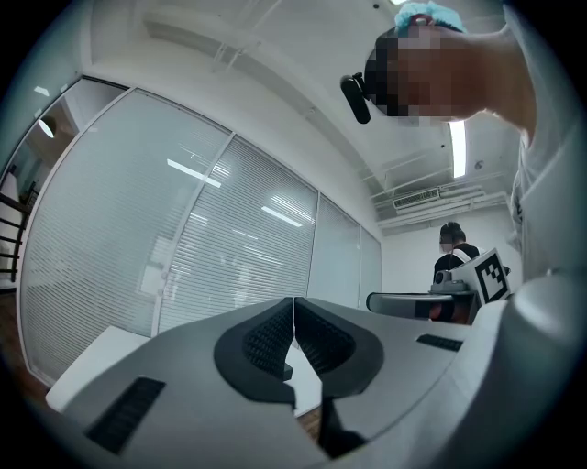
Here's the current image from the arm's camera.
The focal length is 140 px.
Q1. How big is the depth gap between point (315,292) and point (260,176)?
A1. Point (315,292) is farther by 17 cm.

Q2. How big is the depth gap between point (409,152) and point (309,282)?
A2. Point (409,152) is farther by 53 cm.

Q3. How big is the depth gap between point (335,208) and point (179,208)?
A3. Point (335,208) is farther by 108 cm.

Q4. is the camera less than 100 cm away from point (355,221)
(yes/no)
A4. no

Q5. How far is point (409,152) from point (260,176)?
A5. roughly 254 cm

Q6. How distant is point (355,221) from point (179,208)?
A6. About 218 cm apart.

